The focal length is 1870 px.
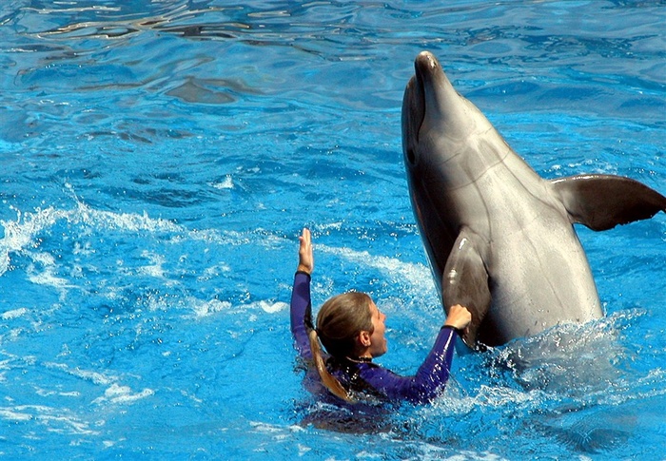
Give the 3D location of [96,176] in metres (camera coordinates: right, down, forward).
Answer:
(-2.20, -0.50, 17.41)

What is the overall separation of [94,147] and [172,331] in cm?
672

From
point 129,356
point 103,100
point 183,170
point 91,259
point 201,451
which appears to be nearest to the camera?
point 201,451

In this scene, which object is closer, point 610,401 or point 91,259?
point 610,401

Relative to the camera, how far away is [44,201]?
16.5 metres

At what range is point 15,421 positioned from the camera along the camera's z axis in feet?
33.0

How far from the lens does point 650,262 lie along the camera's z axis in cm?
1395

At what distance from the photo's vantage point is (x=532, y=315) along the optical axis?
409 inches

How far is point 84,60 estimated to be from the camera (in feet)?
81.7

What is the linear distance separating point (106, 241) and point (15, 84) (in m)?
9.06

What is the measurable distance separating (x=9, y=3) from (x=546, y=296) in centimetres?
2123

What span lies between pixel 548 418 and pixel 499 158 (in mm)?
1647

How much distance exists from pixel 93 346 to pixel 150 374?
744 mm

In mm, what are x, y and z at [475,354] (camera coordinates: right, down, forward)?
(798, 694, 10508)

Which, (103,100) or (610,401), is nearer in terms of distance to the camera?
(610,401)

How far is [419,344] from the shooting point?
12.1m

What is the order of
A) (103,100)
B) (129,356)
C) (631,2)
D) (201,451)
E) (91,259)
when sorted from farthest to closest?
(631,2), (103,100), (91,259), (129,356), (201,451)

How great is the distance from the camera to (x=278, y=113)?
20.9 meters

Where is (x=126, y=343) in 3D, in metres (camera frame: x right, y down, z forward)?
(-1.35, 0.74, 12.21)

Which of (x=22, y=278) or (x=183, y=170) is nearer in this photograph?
(x=22, y=278)

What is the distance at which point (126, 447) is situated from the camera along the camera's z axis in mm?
9523

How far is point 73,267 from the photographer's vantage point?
562 inches

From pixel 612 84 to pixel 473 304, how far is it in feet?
39.1
